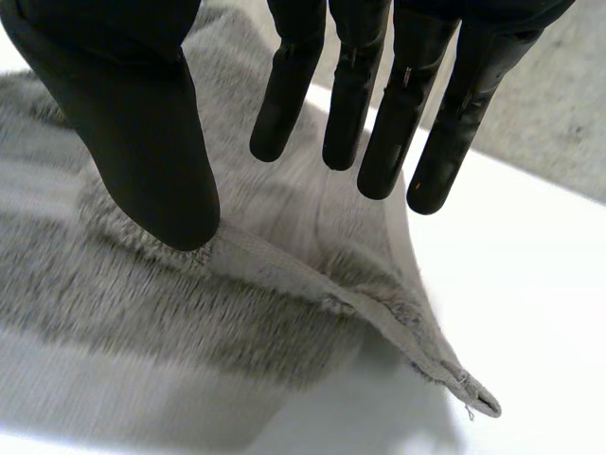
For this image, determine the depth of pixel [486, 120]. Answer in cm. No need to be exact. around 57 cm
For this image, determine the depth of pixel [543, 410]. Answer in cm. No need to be exact. around 30 cm
For this image, determine the depth of pixel [555, 27]. Answer in cm. No need to be exact. around 49 cm
For this image, determine the depth of pixel [600, 339]. Answer in cm. No need to be exact. around 35 cm
